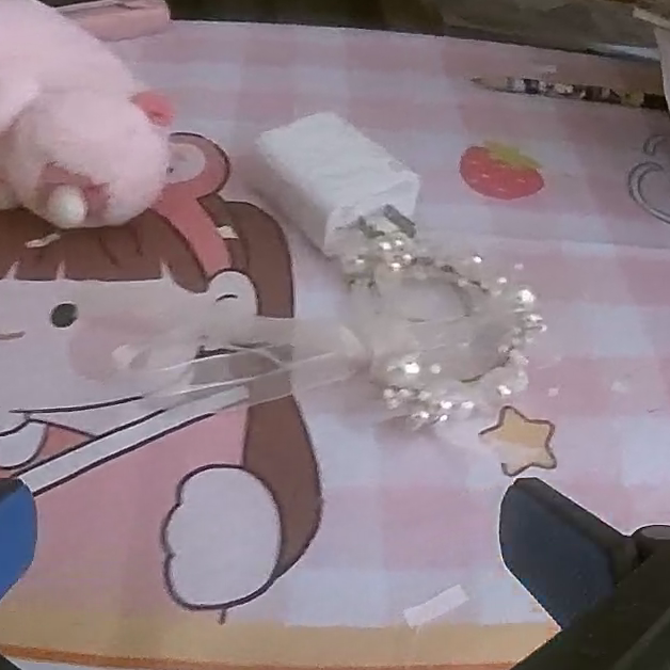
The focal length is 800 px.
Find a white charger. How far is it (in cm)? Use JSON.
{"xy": [338, 181], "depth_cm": 28.7}
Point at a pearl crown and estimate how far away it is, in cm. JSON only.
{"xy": [445, 336], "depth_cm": 26.8}
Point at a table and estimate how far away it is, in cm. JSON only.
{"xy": [664, 336], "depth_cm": 27.2}
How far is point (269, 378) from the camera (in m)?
0.257
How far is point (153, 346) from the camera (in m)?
0.265
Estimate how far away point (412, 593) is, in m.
0.206
